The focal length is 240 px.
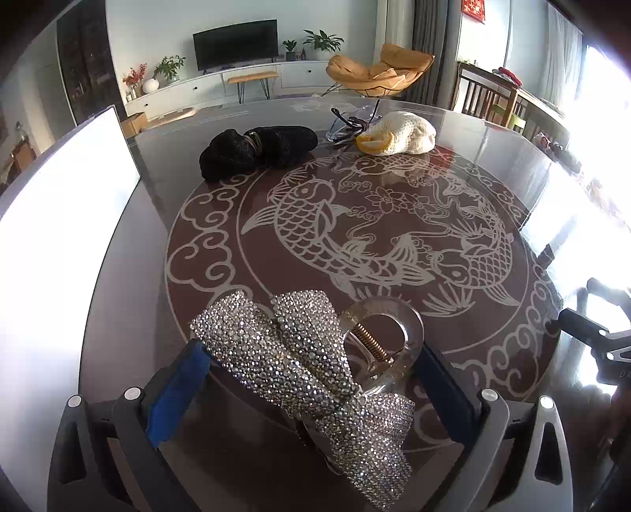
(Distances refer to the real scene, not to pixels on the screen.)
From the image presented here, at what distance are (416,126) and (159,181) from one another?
0.928 feet

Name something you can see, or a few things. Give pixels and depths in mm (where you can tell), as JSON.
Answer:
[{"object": "white board", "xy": [59, 221]}, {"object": "sparkly rhinestone bow hair clip", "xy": [308, 366], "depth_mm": 79}]

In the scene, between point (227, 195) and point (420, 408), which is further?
point (227, 195)

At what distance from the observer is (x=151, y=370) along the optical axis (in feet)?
0.347

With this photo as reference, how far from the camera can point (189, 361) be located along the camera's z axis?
0.276ft

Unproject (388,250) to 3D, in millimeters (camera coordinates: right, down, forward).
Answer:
(52, -14, 153)

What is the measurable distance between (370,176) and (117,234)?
23.9 centimetres

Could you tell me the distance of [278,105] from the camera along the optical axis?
353 millimetres

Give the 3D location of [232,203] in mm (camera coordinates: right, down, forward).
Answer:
(-61, -56, 182)

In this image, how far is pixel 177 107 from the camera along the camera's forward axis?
1884mm

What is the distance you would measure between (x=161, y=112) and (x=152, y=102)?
180 millimetres

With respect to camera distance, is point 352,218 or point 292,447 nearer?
point 292,447

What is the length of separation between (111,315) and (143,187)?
0.160m

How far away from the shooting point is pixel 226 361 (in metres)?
0.079

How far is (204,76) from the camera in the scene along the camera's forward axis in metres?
1.702

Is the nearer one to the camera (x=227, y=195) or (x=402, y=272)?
(x=402, y=272)

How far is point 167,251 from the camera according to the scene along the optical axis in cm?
15.5

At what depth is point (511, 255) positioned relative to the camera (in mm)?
153
